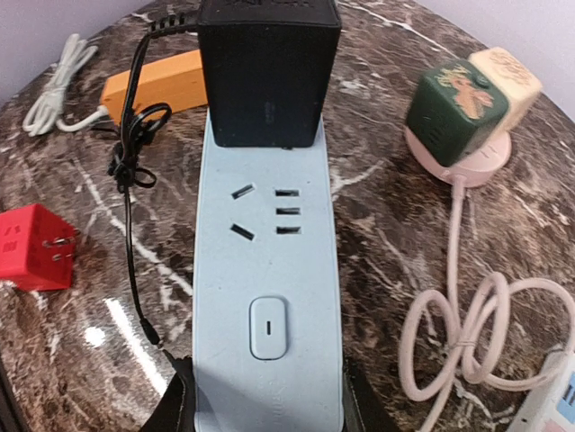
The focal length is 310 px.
- point (99, 317) vs point (395, 27) closest: point (99, 317)
- camera-to-point (516, 165) distance: 9.9 inches
- further back: point (398, 70) or point (168, 390): point (398, 70)
- deeper of point (386, 72) and point (305, 373): point (386, 72)
- Distance (point (305, 373), point (386, 72)): 12.6 inches
- d(point (398, 70), point (516, 165)): 6.5 inches
